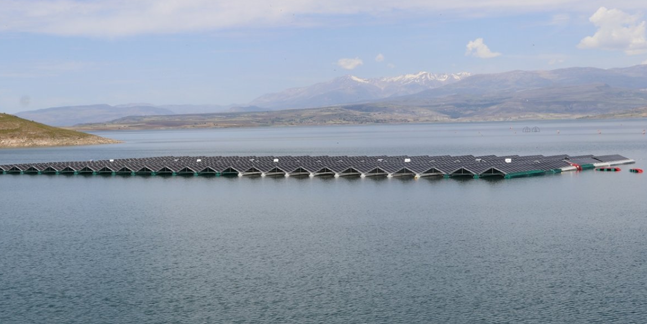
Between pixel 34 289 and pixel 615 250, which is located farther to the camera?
pixel 615 250

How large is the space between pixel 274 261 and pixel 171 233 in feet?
62.1

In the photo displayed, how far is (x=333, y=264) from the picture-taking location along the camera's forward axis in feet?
178

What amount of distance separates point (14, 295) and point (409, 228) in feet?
129

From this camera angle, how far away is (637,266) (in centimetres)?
5179

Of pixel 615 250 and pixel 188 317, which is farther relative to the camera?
pixel 615 250

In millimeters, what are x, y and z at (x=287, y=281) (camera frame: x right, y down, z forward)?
(-2707, 8864, 49324)

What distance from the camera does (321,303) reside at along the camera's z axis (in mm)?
44049

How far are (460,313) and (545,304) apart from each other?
19.5 ft

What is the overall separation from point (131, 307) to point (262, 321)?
9.64 m

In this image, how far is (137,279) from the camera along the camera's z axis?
1991 inches

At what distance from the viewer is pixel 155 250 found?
61311 mm

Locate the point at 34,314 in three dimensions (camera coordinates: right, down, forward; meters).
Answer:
(-18.79, 9.88, 42.69)

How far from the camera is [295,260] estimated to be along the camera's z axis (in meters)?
56.1

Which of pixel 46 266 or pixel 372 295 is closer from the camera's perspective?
pixel 372 295

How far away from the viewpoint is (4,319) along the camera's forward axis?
41756mm

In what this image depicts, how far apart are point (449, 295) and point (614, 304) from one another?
10.3m

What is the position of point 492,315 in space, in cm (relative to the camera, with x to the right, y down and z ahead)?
(1047, 952, 4128)

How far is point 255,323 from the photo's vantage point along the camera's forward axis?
40.5 meters

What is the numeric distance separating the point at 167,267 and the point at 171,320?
1334cm

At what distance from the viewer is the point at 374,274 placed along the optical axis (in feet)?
167
